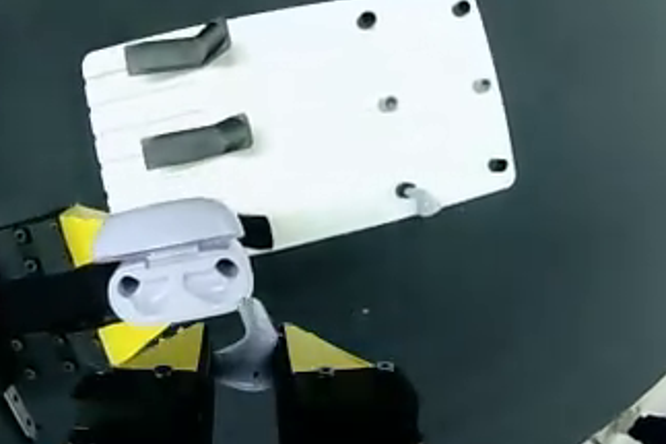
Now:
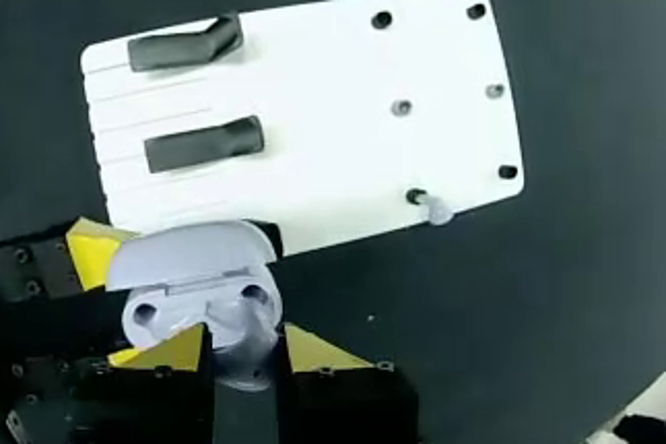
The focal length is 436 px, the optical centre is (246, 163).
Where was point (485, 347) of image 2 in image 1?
[483, 341]
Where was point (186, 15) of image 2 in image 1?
[181, 21]
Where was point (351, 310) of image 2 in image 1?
[346, 304]
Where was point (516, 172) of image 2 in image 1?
[506, 165]
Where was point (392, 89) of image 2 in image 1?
[379, 86]
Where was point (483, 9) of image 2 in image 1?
[468, 6]
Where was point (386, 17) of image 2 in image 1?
[371, 17]
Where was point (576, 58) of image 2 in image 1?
[566, 52]
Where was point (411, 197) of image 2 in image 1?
[400, 191]
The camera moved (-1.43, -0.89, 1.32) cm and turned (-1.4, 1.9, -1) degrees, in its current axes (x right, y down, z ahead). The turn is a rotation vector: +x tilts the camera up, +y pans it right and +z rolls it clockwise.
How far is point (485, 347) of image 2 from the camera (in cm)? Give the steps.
Match in image 1: (483, 341)
Lens distortion: too large to triangulate
Depth by eye ≈ 30.1 cm
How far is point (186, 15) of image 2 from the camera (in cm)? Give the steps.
Match in image 1: (181, 21)
Lens distortion: too large to triangulate
Depth by eye ≈ 27.9 cm
